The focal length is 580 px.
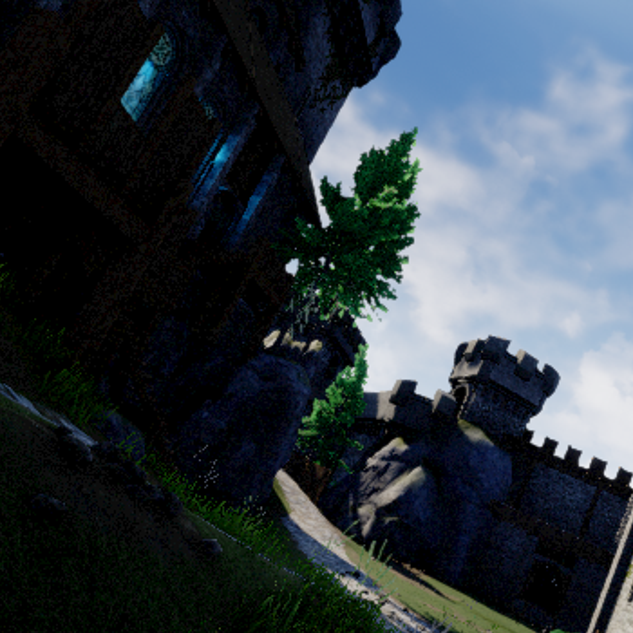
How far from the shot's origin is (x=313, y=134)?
33.9 meters

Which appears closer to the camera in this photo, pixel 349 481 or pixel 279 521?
pixel 279 521

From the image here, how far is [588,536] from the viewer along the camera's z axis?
3954 cm

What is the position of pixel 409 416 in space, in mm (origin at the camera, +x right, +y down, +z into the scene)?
(6998, 7521, 41860)

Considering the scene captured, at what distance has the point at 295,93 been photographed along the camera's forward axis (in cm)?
3092

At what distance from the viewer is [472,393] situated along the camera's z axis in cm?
4277

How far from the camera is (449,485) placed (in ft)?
120

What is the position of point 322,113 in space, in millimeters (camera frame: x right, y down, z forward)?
(571, -11192, 33918)

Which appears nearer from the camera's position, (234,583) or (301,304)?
(234,583)

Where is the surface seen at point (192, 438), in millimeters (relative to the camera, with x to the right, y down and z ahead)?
(-4412, 4529, 21460)

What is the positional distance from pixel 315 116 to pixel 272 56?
19.2ft

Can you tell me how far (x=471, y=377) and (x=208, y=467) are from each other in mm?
26945

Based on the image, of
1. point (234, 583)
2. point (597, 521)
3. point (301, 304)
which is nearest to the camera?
point (234, 583)

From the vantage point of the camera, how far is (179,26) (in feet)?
61.2

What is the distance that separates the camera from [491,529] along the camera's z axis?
1387 inches

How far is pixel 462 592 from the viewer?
98.2 feet

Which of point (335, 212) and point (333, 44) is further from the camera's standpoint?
point (333, 44)

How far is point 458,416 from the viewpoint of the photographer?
139 ft

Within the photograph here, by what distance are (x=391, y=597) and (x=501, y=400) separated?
86.3ft

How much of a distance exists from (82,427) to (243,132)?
16.0 m

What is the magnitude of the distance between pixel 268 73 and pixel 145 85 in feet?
24.9

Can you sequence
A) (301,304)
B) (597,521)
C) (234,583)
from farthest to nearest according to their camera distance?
(597,521) → (301,304) → (234,583)

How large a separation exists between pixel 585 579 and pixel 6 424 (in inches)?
1483
